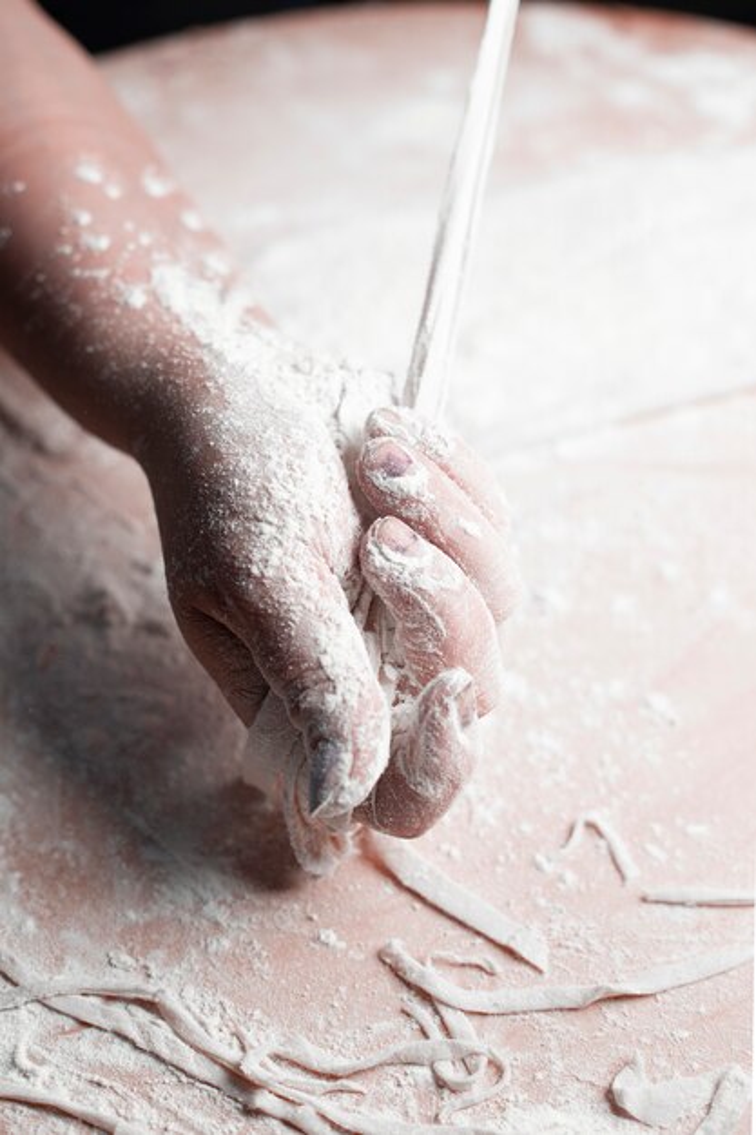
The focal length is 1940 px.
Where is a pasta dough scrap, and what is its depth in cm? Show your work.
Position in the image: (461, 902)
Edges: (370, 842), (548, 961)
Apparent span = sqrt((548 - 370)**2 + (961 - 842)**2) = 214 px
Real span ~ 5.0 cm
Depth = focal length * real span / apparent span = 1940 * 5.0 / 214 = 45.3 cm
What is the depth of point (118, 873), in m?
0.46
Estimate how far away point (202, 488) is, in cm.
45.5
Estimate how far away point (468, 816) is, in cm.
47.4
